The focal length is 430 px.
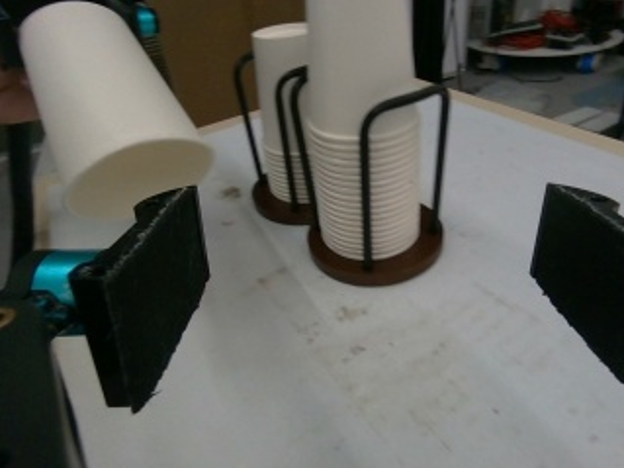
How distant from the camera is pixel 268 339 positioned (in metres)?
0.274

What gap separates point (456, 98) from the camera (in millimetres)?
569

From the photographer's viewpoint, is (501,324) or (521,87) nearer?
(501,324)

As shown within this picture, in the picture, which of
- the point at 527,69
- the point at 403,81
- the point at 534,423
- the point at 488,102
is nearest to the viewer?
the point at 534,423

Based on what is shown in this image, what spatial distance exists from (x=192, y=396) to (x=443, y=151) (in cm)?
21.9

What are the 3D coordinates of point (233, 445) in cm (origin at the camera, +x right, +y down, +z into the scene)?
(-4.0, 10.8, 22.0)

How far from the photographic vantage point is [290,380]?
24.6 centimetres

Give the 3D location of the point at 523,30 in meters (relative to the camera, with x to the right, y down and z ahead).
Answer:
(1.319, -1.271, 2.563)

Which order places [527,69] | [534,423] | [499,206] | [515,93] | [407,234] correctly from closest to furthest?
[534,423] < [407,234] < [499,206] < [515,93] < [527,69]

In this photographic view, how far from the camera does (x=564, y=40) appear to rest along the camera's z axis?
8.121 ft

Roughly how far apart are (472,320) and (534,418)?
2.70 inches

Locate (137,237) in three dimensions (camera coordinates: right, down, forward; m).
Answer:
(-0.032, 0.001, 0.080)

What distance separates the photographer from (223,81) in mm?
2028

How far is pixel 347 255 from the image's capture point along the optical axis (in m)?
0.309

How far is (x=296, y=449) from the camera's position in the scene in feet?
0.698

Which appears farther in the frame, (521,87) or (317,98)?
(521,87)

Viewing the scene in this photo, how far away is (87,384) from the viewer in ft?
0.875

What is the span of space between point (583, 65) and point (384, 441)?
9.817ft

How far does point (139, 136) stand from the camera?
0.545ft

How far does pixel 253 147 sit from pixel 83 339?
0.686ft

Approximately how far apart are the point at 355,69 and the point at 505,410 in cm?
19.7

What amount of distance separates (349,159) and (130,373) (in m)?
0.207

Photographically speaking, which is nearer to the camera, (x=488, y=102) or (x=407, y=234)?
(x=407, y=234)
